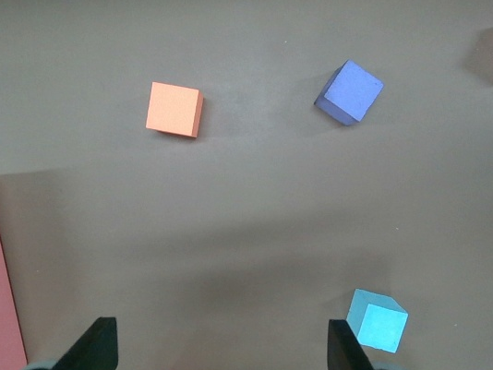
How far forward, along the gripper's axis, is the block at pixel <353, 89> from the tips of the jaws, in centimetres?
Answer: 31.2 centimetres.
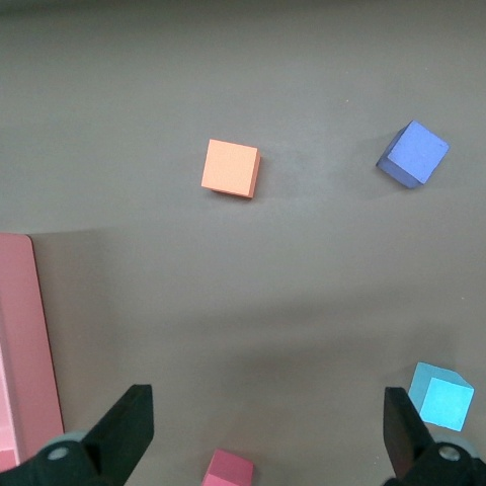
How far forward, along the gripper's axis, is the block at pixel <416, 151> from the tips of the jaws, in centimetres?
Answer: 33.7 centimetres.
